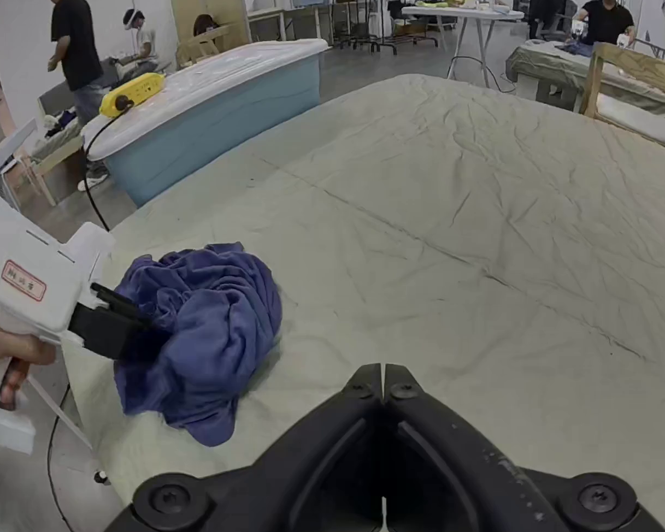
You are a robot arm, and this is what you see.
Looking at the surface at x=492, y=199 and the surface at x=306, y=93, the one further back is the surface at x=306, y=93.
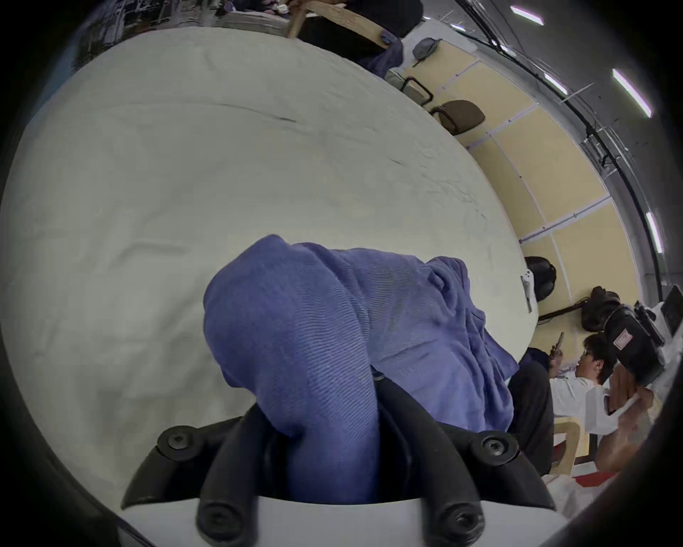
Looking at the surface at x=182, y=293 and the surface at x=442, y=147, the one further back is the surface at x=442, y=147.
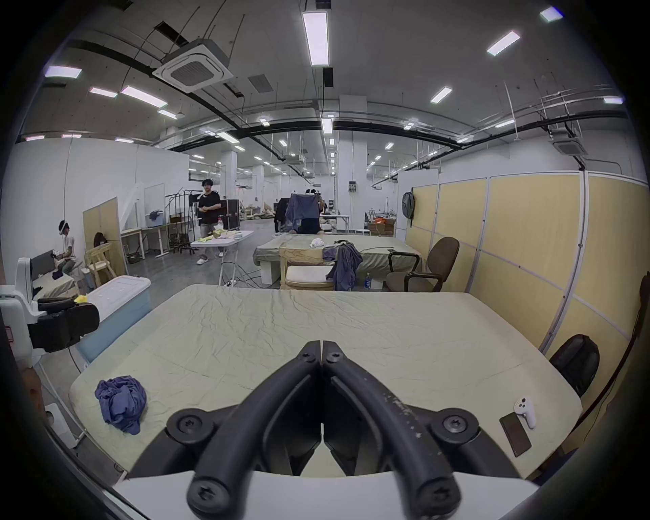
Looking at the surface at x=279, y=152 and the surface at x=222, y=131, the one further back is the surface at x=279, y=152.
